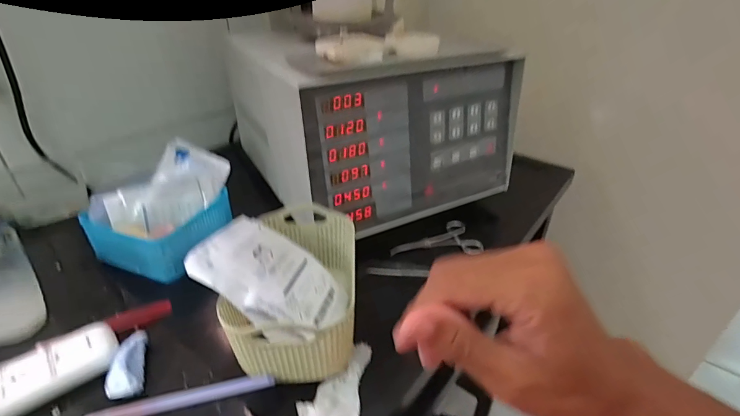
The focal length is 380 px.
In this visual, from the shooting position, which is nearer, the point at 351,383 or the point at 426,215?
the point at 351,383

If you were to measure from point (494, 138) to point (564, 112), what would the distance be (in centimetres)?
69.5

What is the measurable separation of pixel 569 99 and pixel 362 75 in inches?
34.22

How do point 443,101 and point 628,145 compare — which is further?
point 628,145

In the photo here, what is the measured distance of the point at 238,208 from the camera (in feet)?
2.161

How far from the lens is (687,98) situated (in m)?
0.816

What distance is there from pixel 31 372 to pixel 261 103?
1.211ft

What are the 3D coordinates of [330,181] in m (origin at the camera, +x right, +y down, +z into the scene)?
(-0.047, -0.031, 0.452)

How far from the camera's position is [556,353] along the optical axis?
16.9 cm

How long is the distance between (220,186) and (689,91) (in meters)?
0.941

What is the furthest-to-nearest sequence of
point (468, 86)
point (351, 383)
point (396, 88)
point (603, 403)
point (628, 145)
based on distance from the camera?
point (628, 145) > point (468, 86) > point (396, 88) > point (351, 383) > point (603, 403)

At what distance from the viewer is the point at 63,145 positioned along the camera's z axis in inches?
23.05

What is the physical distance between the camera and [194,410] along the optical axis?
0.305 meters

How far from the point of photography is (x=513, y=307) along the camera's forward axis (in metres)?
0.170

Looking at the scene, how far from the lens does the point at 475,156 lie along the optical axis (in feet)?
1.819

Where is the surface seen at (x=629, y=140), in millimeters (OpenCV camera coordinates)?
(671, -174, 994)

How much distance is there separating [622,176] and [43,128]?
1.236 m

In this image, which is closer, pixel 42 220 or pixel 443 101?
pixel 443 101

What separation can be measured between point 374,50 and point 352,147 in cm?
11.1

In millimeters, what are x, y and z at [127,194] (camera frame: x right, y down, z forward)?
(-306, -17, 484)

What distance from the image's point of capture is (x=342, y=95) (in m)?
0.426

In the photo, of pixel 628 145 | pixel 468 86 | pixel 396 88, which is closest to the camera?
pixel 396 88

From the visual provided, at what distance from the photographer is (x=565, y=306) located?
0.166 m
